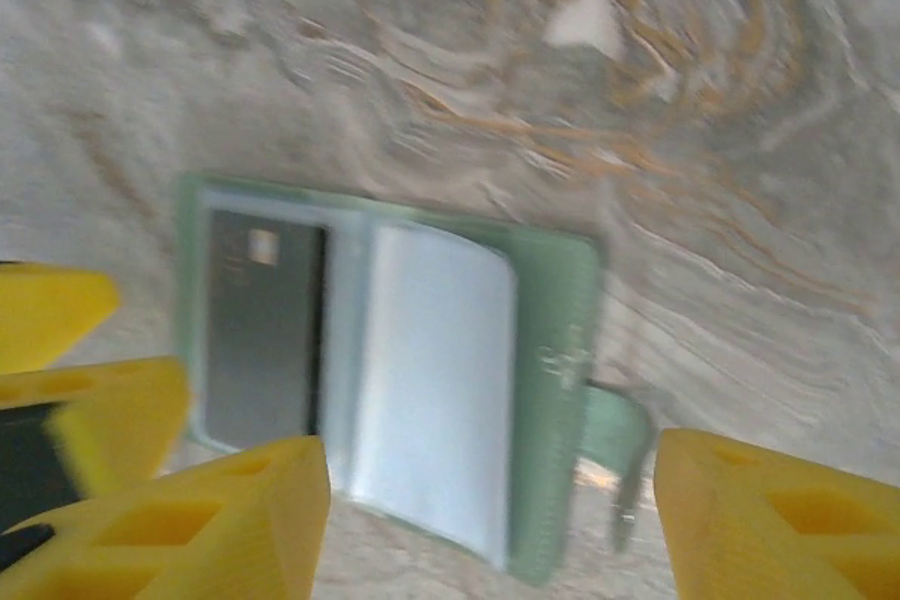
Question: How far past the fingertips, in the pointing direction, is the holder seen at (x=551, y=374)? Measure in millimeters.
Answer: 67 millimeters

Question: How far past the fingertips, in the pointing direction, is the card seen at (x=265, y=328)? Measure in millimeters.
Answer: 104 millimeters

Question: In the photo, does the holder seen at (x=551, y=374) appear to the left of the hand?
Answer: No

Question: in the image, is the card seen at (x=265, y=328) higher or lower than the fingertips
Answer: Higher

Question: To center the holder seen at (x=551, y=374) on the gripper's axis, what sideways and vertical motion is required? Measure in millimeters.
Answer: 18 millimeters right, 35 millimeters down

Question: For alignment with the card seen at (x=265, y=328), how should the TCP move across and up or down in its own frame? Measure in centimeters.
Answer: 7.8 centimeters left, 4.5 centimeters down

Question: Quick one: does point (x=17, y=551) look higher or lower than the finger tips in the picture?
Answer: Lower

